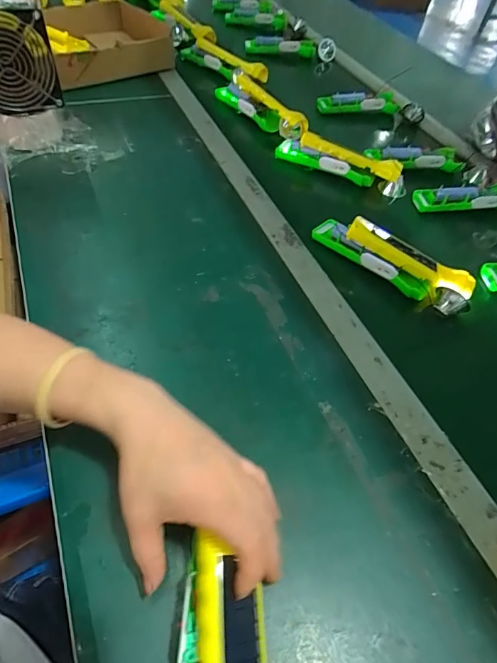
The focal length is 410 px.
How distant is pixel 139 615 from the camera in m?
0.29

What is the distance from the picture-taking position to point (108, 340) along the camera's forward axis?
42.3cm

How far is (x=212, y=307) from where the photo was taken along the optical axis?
0.46 m

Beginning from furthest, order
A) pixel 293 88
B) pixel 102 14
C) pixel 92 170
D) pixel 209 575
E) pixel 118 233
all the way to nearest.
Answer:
pixel 293 88
pixel 102 14
pixel 92 170
pixel 118 233
pixel 209 575

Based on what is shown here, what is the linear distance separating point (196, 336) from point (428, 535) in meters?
0.28

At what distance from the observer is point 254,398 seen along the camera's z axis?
1.298ft

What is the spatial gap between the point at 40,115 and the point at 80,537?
0.57 m

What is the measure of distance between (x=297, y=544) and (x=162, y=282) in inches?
12.01

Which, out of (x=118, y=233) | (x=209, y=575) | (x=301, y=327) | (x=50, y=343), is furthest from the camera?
(x=118, y=233)

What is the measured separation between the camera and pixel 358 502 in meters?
0.35

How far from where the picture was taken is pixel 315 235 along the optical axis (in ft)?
1.82

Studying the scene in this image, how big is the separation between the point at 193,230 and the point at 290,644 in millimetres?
441

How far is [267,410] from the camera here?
38.8cm

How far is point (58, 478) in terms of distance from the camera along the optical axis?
33.2 centimetres

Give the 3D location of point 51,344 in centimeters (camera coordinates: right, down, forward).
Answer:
(-14.8, 1.0, 31.0)

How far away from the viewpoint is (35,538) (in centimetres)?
77.3

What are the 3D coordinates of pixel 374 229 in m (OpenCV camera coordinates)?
(0.155, -0.125, 0.506)

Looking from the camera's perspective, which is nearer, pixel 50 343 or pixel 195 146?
pixel 50 343

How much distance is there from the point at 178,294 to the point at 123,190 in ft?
0.71

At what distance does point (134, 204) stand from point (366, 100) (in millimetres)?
530

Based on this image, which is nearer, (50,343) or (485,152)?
(50,343)

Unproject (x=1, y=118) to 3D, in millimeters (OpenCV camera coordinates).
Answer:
(-354, -304, 590)

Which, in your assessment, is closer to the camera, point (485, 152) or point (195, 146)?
point (195, 146)
